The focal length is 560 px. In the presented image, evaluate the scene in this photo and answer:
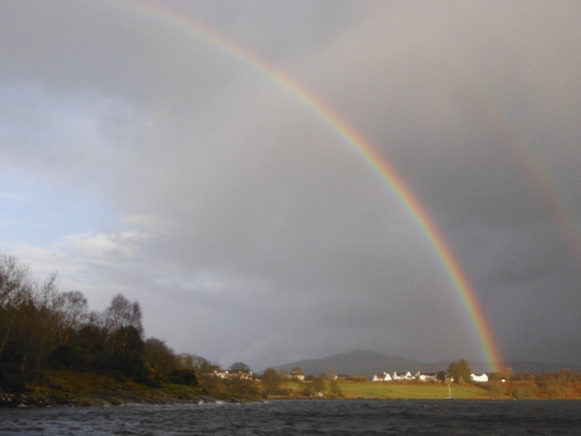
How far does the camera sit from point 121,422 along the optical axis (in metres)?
47.8

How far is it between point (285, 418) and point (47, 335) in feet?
118

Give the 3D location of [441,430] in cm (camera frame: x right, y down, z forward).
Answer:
(1317, 1845, 4889)

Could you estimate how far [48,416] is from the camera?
51.2 meters

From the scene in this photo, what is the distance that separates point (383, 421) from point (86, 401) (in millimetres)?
40662

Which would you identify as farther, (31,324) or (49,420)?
(31,324)

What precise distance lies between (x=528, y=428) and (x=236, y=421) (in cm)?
2844

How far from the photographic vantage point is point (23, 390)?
227ft

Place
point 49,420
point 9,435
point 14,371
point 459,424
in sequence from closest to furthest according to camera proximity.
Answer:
point 9,435, point 49,420, point 459,424, point 14,371

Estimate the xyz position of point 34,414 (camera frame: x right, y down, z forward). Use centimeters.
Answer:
(-2380, 1826, 5297)

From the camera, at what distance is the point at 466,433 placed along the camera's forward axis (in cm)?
4601

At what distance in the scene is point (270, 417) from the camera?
67.3 meters

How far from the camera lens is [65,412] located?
192 ft

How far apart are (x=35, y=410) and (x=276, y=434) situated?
31697mm

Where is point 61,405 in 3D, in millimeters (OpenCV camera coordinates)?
(-29200, 23936, 72537)

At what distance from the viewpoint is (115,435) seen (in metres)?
35.5

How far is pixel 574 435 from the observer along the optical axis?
4623 cm

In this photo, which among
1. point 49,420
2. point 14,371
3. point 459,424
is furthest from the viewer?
point 14,371

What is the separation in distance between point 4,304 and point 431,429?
58762 millimetres

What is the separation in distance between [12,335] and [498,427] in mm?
63211

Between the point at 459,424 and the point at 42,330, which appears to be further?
the point at 42,330

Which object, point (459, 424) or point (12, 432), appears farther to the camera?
point (459, 424)

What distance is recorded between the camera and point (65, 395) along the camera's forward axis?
253ft
